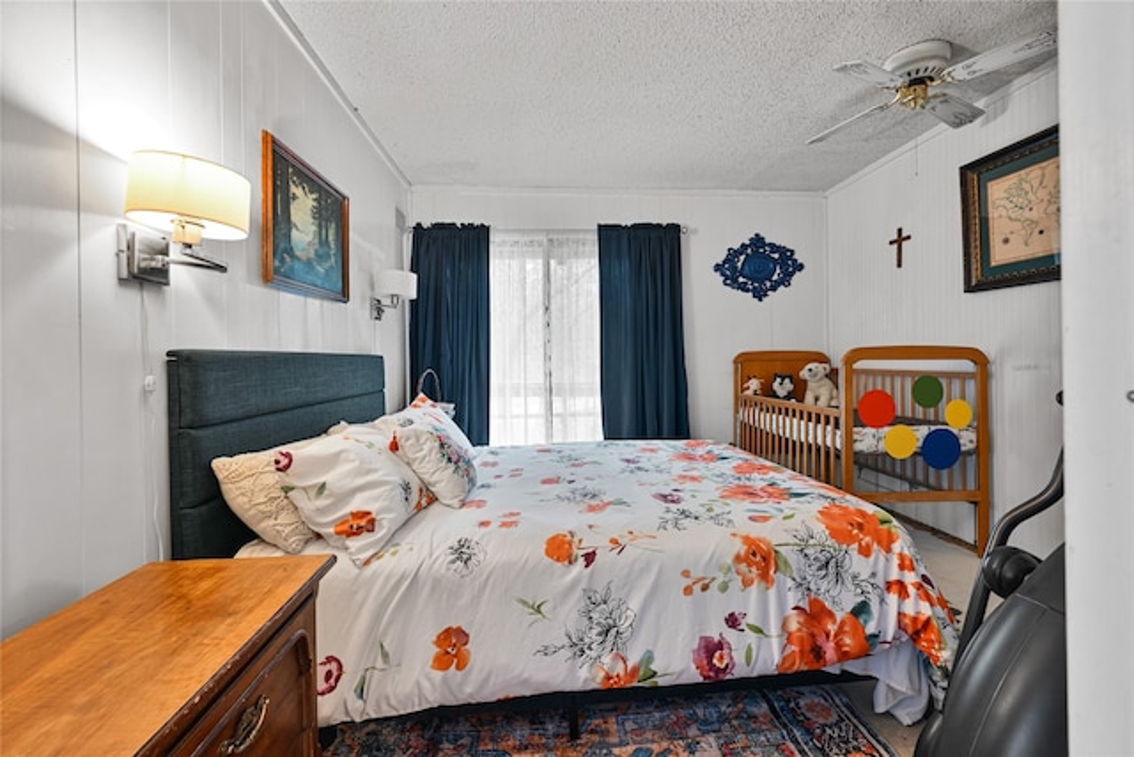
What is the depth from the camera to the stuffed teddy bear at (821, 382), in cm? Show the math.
Opposite edges: (819, 362), (819, 406)
True size parallel to the image plane ~ 32.6 cm
Size in pixels = 406 - 362 = 44 px
Focal length ~ 500 px
Depth = focal length * true size / size in pixels = 500 * 32.6 / 44 = 370.5 cm
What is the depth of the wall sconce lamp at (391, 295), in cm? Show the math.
Opposite edges: (380, 270), (380, 320)
True size parallel to the image plane ~ 29.3 cm
Size in pixels = 320 - 270 = 50 px
Depth = focal length * true size / size in pixels = 500 * 29.3 / 50 = 293.0 cm
